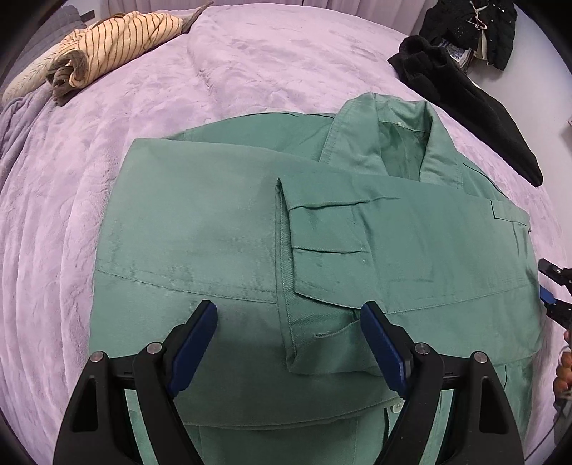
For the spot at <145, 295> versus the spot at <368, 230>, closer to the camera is the spot at <145, 295>.
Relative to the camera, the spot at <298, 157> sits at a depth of 6.5 in.
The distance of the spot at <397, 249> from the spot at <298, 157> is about 4.1 in.
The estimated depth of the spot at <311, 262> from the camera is 5.7 in.
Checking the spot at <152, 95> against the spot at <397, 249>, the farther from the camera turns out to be the spot at <152, 95>.
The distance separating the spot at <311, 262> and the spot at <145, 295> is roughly 4.5 in.
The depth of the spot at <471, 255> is 6.3 in.
